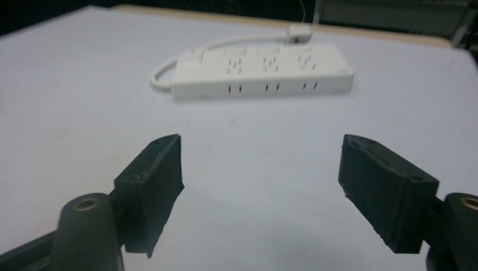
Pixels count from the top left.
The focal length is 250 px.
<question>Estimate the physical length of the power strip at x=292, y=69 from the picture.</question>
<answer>Roughly 0.211 metres.</answer>
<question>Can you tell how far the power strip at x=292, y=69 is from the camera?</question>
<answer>Roughly 0.291 metres.</answer>
